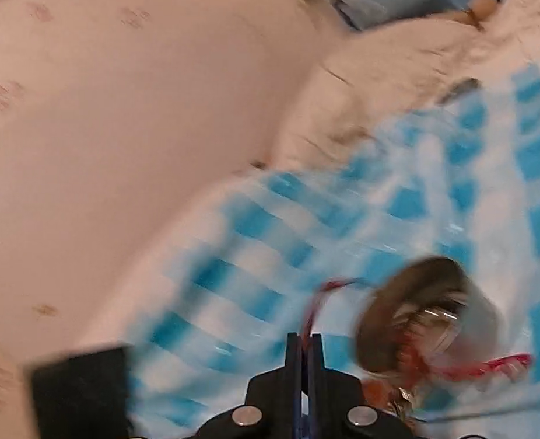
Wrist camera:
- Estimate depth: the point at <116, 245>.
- 84.2 cm.
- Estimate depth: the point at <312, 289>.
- 39.2 cm.
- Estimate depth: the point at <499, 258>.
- 24.1 cm.
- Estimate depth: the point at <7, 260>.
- 68.9 cm.
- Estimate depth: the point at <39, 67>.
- 86.1 cm.
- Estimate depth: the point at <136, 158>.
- 93.3 cm.
